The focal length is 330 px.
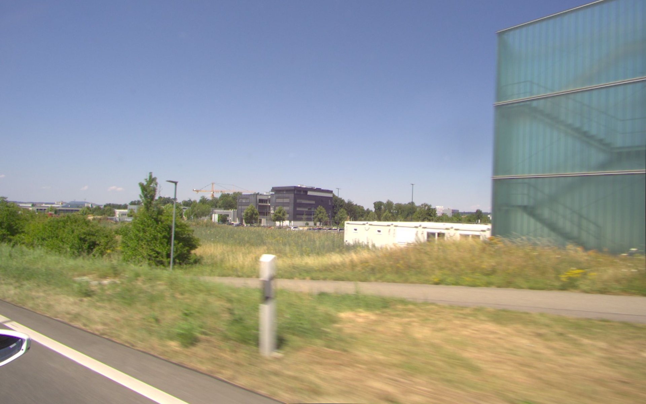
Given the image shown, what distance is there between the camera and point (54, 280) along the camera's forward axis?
6.99 m

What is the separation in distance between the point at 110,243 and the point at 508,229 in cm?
2839

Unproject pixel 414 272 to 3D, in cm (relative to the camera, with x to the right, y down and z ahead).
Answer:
(362, 246, 1320)

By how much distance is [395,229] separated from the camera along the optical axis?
33.0 m

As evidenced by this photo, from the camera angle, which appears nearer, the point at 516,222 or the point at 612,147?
the point at 612,147

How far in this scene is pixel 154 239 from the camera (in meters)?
20.3

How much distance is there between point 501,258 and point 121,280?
1273cm

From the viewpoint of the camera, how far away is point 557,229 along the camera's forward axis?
563 inches

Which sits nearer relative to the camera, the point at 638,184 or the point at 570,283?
the point at 570,283

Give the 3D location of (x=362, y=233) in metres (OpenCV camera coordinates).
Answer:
(4.21, 2.61, 35.67)

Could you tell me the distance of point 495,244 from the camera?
1538 cm

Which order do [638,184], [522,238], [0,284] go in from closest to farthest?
[0,284] → [638,184] → [522,238]

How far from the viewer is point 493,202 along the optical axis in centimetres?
1602

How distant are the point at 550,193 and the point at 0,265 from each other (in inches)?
763

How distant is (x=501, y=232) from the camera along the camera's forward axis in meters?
15.7

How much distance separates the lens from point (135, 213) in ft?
68.5

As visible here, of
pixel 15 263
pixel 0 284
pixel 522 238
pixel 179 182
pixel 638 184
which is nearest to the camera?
pixel 0 284

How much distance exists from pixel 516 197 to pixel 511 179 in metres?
0.86

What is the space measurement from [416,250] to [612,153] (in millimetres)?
8557

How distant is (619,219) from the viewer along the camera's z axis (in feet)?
42.5

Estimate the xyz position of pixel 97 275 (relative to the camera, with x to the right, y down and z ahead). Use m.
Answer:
(-5.44, 1.55, 7.95)

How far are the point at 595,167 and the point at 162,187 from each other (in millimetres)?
22627

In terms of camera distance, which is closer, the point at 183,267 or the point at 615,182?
the point at 615,182
